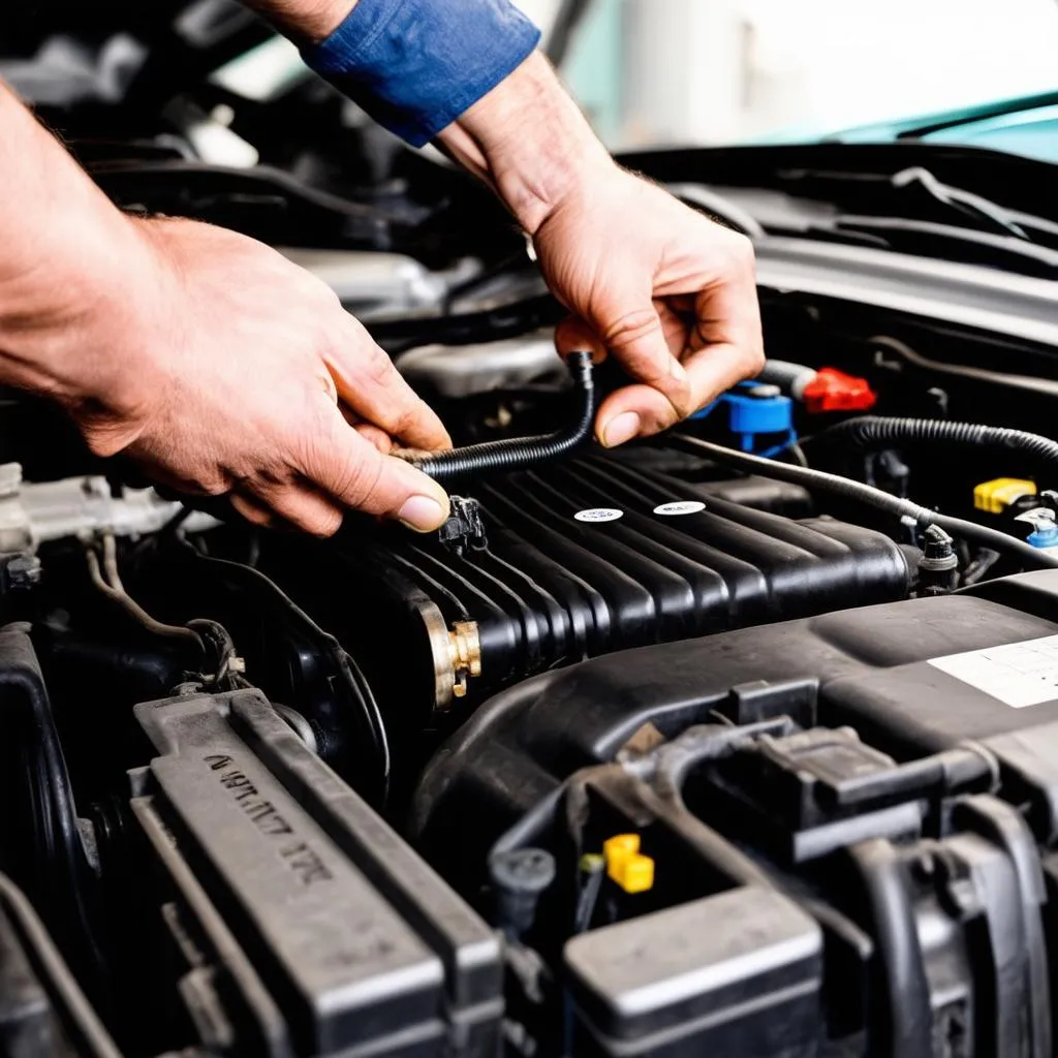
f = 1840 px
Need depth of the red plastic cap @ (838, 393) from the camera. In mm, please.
It's 1286 mm away.

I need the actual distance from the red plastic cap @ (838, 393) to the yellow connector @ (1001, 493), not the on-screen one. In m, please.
~0.176 m

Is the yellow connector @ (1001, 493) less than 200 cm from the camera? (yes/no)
Yes

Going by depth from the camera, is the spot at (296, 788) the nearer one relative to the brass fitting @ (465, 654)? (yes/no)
Yes

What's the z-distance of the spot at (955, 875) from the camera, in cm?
Close to 77.7 cm.

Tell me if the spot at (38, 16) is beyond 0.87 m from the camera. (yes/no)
Yes

